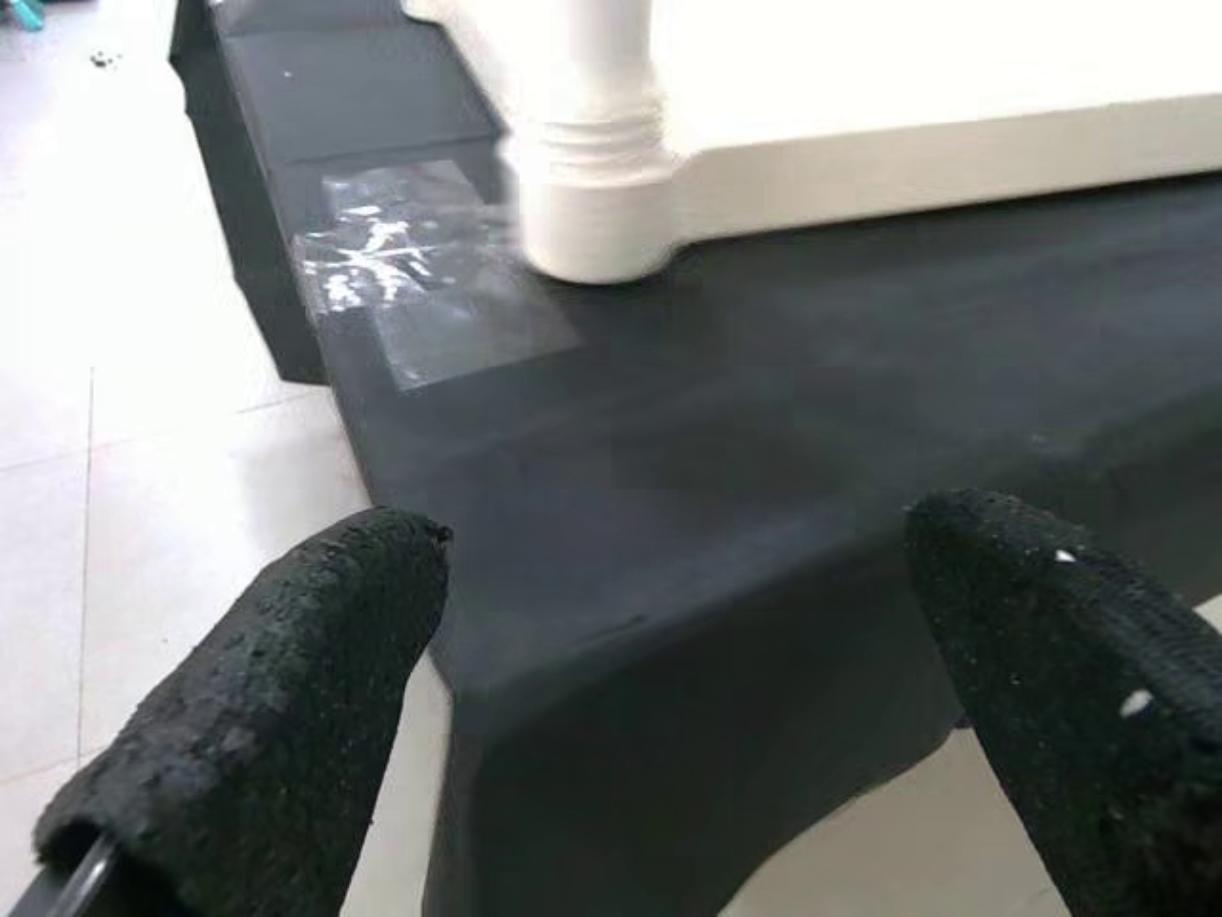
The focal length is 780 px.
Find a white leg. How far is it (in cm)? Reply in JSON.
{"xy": [587, 157], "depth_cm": 21.7}
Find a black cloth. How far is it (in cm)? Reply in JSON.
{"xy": [1083, 669], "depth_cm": 6.6}
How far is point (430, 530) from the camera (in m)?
0.100
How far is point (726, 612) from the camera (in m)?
0.152
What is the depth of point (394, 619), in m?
0.085
